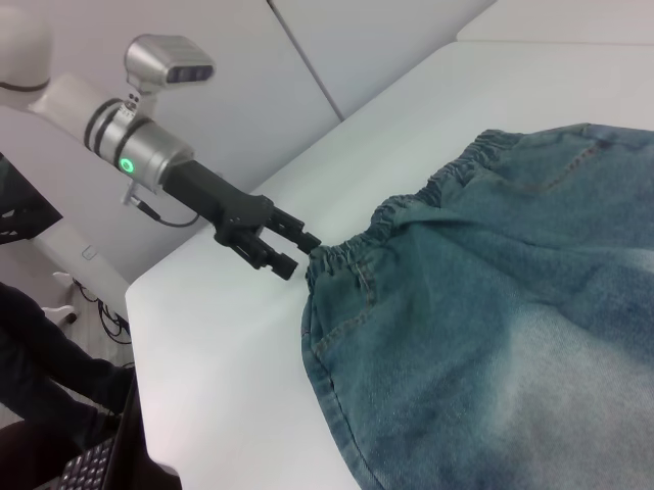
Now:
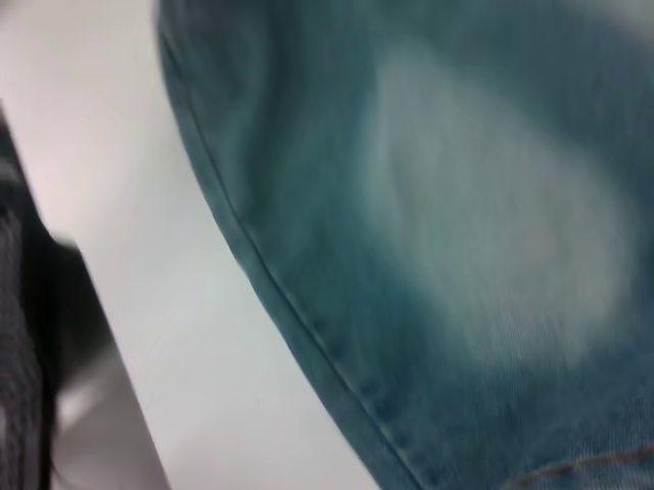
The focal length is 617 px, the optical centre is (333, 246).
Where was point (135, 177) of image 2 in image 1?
[244, 382]
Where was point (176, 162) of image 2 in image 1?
[287, 372]
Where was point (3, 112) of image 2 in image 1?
[126, 315]
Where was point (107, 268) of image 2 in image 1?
[202, 472]
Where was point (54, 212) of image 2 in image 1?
[157, 410]
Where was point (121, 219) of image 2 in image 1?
[224, 423]
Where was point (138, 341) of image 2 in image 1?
out of view
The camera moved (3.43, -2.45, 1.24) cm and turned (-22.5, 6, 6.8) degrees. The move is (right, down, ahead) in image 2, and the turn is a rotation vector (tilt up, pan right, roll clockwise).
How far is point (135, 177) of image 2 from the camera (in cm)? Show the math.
In image 1: (244, 382)
Lens distortion: small
With the camera's turn undone = (244, 382) rotated by (22.5, -6, -6.8) degrees = (180, 151)
Shift in x = 180 - 135 = 45 px
Pixels from centre = 180 - 333 = -153 px
Depth = (focal length · move right - pixels from centre · move ahead) / shift = (617 · 3.43 - (-153) · 1.24) / 45 = (2116.31 - (-189.72)) / 45 = 2306.03 / 45 = 51.2 cm
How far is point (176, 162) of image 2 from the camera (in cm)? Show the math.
In image 1: (287, 372)
Lens distortion: small
With the camera's turn undone = (287, 372) rotated by (22.5, -6, -6.8) degrees = (222, 136)
Shift in x = 222 - 176 = 46 px
Pixels from centre = 222 - 333 = -111 px
Depth = (focal length · move right - pixels from centre · move ahead) / shift = (617 · 3.43 - (-111) · 1.24) / 46 = (2116.31 - (-137.64)) / 46 = 2253.95 / 46 = 49.0 cm
